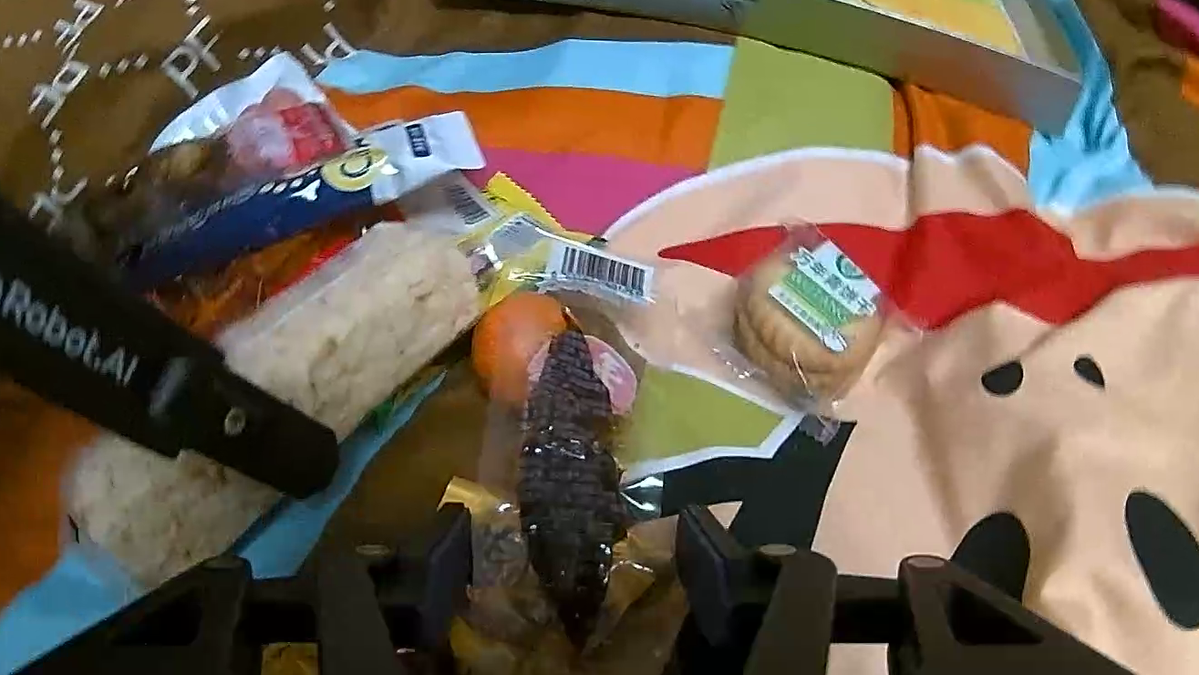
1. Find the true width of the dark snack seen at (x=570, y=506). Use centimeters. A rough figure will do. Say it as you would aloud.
two centimetres
